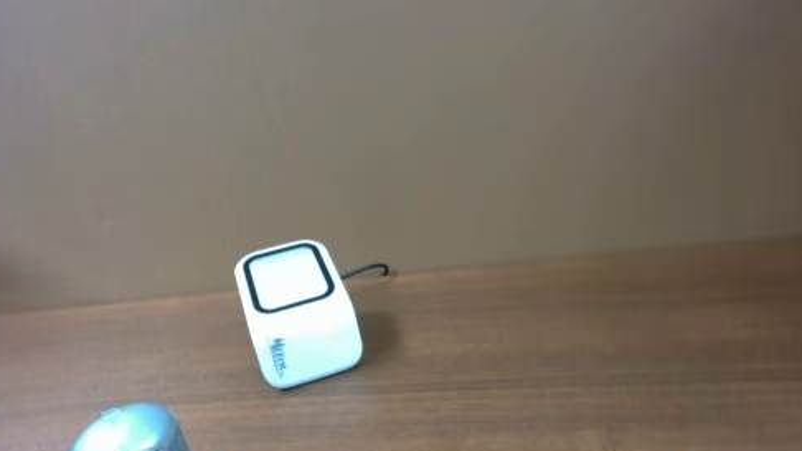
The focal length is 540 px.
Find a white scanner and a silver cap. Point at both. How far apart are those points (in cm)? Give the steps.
White scanner: at (299, 313), depth ~ 45.2 cm
Silver cap: at (134, 432), depth ~ 16.0 cm
Gap in the image plane ~ 2.7 cm
Depth gap = 45.2 - 16.0 = 29.2 cm
Distance = sqrt(gap in the image plane**2 + depth gap**2) = sqrt(2.7**2 + 29.2**2) = 29.3 cm
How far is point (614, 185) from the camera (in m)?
0.561
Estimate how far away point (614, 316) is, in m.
0.481
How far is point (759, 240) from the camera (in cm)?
57.0
